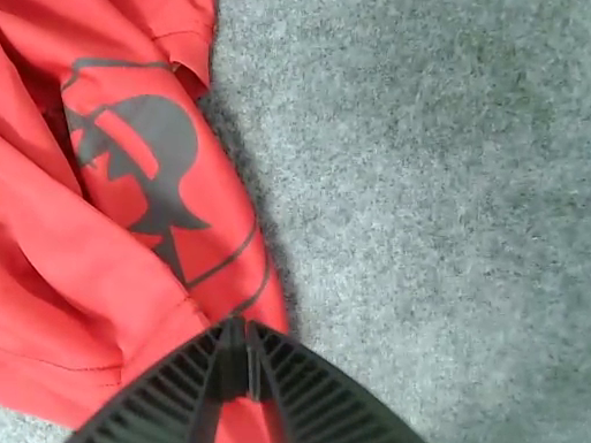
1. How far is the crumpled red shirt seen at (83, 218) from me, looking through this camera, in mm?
about 191 mm
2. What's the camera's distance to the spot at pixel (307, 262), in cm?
about 24.0 cm
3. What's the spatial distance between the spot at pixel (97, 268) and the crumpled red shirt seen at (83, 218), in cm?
about 2.0 cm
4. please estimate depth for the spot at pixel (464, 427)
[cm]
about 25.1 cm
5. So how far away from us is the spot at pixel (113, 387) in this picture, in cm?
about 20.5 cm
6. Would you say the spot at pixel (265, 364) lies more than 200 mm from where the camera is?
no
